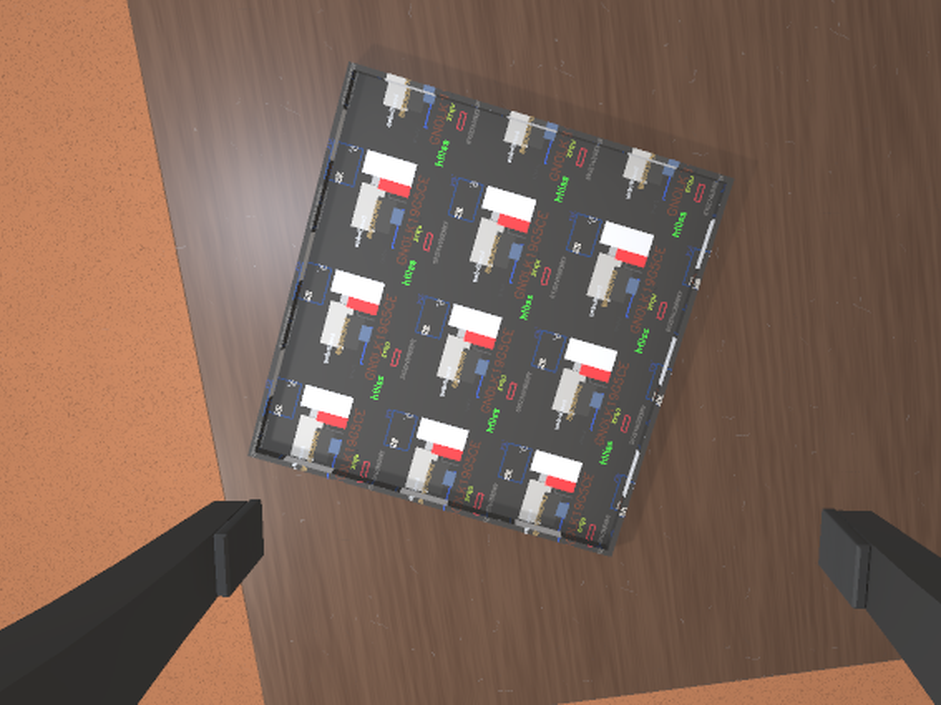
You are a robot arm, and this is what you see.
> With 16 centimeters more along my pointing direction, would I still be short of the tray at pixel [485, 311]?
yes
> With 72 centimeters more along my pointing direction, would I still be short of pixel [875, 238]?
no
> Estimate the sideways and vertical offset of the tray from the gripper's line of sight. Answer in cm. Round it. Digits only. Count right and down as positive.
(-3, 0)
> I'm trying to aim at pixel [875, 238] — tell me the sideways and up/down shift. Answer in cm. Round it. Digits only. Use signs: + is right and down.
(20, -5)
